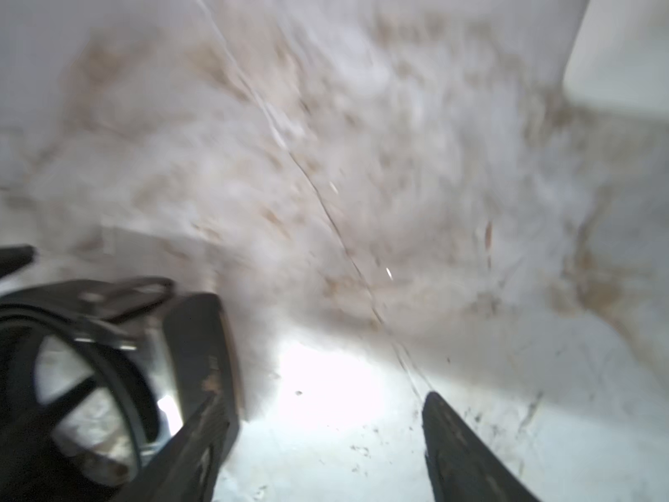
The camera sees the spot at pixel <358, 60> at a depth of 111 millimetres.
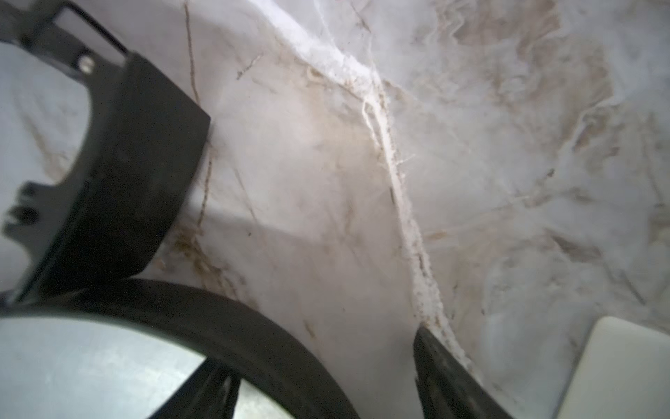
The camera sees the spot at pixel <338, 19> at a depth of 102 millimetres.
